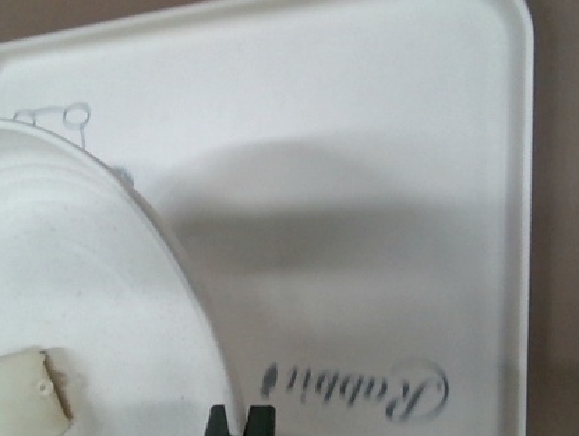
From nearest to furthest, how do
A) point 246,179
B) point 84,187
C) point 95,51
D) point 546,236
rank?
point 84,187 → point 546,236 → point 246,179 → point 95,51

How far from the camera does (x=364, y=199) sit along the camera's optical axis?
0.761 ft

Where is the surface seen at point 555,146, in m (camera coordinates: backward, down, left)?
(-0.204, -0.027, -0.100)

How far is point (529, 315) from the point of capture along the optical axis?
0.21 meters

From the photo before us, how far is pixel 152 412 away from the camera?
18.6 centimetres

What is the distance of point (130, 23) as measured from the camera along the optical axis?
272mm

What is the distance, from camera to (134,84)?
0.28m

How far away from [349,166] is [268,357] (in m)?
0.10

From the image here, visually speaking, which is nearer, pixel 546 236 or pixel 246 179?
pixel 546 236

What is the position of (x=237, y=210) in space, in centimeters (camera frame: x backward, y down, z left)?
(-25.7, -0.3, 2.5)

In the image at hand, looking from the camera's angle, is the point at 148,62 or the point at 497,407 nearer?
the point at 497,407

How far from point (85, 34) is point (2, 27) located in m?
0.07

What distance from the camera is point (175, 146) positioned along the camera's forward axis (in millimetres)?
269

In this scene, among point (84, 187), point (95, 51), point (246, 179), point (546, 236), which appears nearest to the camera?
point (84, 187)

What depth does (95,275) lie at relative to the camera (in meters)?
0.19

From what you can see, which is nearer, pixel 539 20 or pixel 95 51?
pixel 539 20

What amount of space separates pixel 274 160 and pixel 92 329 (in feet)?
0.35

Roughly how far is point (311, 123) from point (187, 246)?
87 millimetres

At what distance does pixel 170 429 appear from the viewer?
0.600 ft

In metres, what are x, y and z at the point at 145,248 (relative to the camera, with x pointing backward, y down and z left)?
(-0.180, 0.010, 0.048)

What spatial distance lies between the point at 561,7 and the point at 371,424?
0.18m

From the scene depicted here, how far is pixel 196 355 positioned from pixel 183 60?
0.15 metres

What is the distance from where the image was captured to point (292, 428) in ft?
0.82
